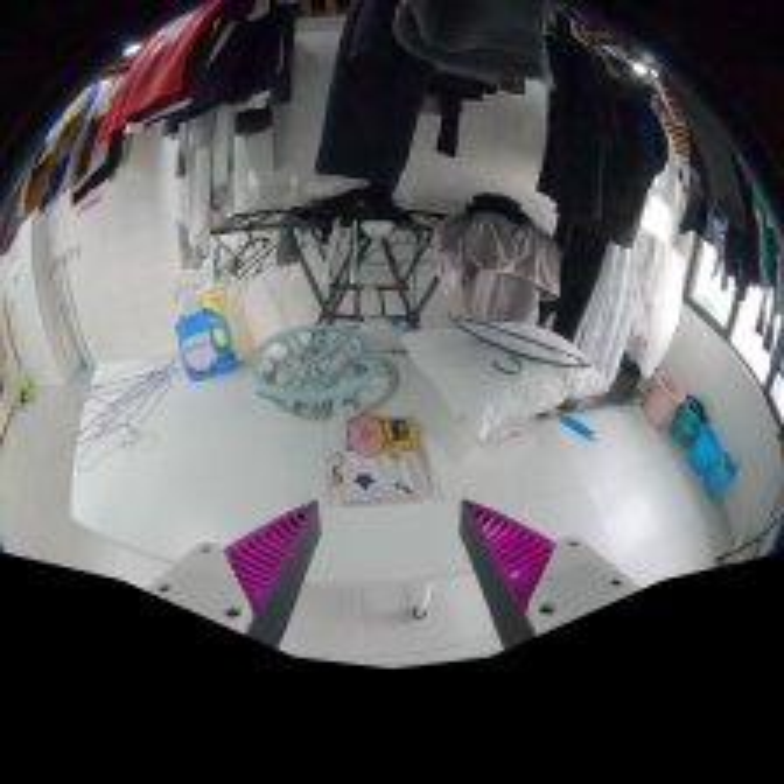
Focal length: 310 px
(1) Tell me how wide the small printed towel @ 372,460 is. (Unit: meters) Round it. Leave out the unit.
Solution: 0.16
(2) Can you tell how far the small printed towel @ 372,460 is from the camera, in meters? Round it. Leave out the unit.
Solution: 0.56
